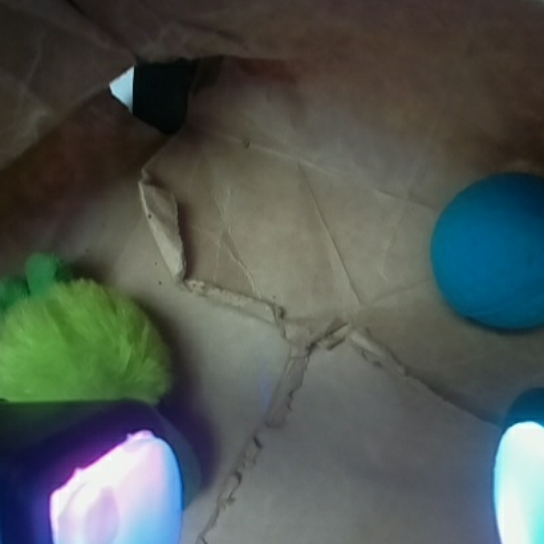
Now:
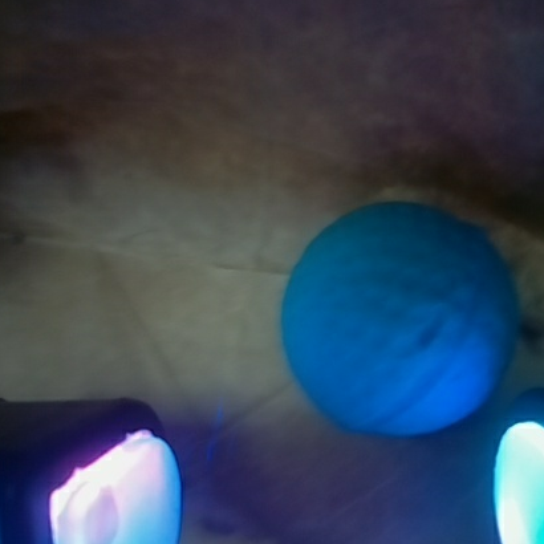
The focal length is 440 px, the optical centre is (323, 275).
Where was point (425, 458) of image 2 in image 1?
[504, 349]
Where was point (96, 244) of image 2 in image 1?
[300, 159]
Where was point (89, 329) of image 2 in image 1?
[291, 217]
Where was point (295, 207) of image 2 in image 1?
[447, 159]
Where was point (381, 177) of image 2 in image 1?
[520, 151]
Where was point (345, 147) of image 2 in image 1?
[500, 125]
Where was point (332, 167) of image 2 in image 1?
[485, 137]
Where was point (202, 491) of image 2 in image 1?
[353, 335]
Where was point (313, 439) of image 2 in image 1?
[430, 321]
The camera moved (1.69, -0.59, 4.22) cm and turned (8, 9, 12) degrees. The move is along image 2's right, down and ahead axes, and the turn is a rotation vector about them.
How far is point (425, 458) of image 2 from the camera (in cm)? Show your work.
Match in image 1: (504, 349)
Lens distortion: small
With the camera's turn undone = (504, 349) rotated by (-8, -9, -12) degrees = (449, 376)
Shift in y = 376 − 458 = -82 px
Pixels from centre = 376 − 275 = 101 px
Depth = (focal length × move down − pixels from centre × move ahead) ÷ shift = (440 × (-0.59) − 101 × 4.22) ÷ (-82) = (-259.6 − 426.22) ÷ (-82) = -685.82 ÷ (-82) = 8.4 cm
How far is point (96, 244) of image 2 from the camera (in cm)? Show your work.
Match in image 1: (300, 159)
Lens distortion: small
With the camera's turn undone = (300, 159) rotated by (-8, -9, -12) degrees = (214, 235)
Shift in x = 214 − 96 = 118 px
Pixels from centre = 214 − 323 = -109 px
Depth = (focal length × move right − pixels from centre × move ahead) ÷ shift = (440 × 1.69 − (-109) × 4.22) ÷ 118 = (743.6 − (-459.98)) ÷ 118 = 1203.58 ÷ 118 = 10.2 cm
